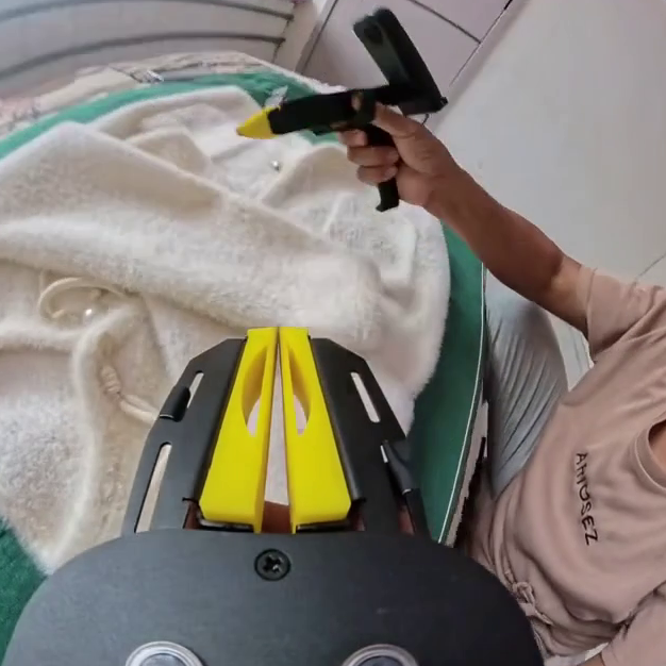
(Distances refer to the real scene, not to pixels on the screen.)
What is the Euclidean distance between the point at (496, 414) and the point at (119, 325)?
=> 23.9 inches
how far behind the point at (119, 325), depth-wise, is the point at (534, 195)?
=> 68.8 inches
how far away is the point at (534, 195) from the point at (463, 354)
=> 91.8 inches
